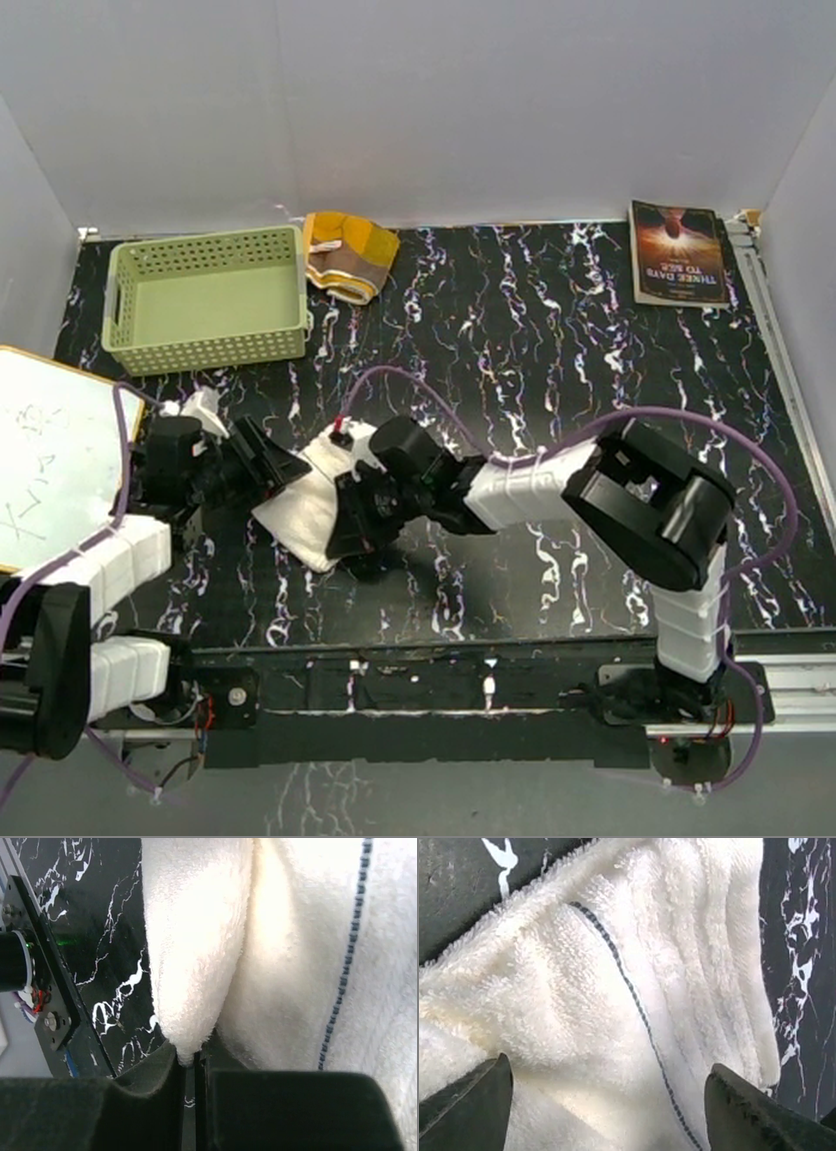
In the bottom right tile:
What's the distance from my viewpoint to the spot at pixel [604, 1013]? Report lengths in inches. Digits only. 6.7
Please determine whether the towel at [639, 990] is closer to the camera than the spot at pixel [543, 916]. no
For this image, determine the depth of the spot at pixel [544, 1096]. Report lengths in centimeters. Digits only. 15.9
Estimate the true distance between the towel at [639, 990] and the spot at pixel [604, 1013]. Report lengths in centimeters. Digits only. 2.2
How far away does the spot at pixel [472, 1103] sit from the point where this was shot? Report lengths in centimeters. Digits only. 11.6
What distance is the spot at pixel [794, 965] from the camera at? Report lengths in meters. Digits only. 0.316
